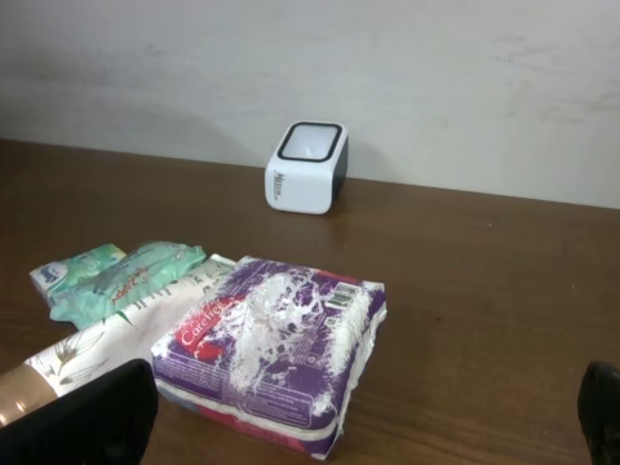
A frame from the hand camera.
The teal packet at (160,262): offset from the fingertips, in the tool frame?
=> Left: 17.8 centimetres; down: 10.6 centimetres; forward: 24.8 centimetres.
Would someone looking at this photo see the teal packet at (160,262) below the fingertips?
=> No.
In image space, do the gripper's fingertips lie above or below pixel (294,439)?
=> Above.
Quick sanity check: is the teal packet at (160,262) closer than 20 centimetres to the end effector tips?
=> No.
